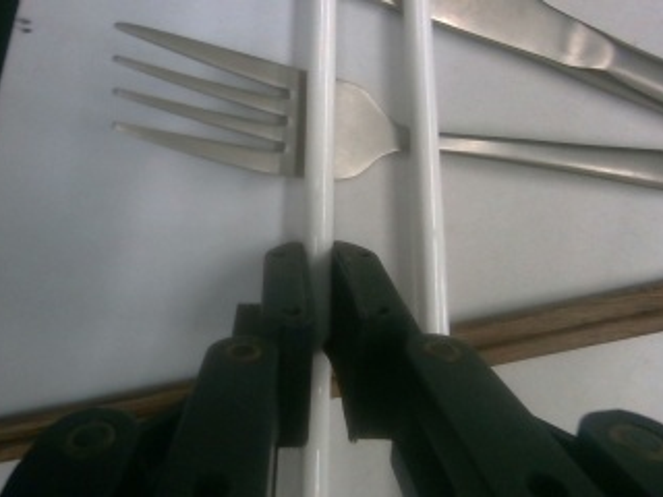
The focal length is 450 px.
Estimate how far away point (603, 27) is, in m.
0.117
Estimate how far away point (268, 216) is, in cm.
10.7
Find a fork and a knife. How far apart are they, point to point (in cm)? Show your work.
Fork: at (369, 137), depth ≈ 10.7 cm
Knife: at (523, 25), depth ≈ 10.9 cm
Gap in the image plane ≈ 4.7 cm
Depth gap = 10.9 − 10.7 = 0.2 cm
Straight-line distance = √(gap in the image plane² + depth gap²) = √(4.7² + 0.2²) = 4.7 cm
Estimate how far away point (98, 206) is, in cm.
10.0
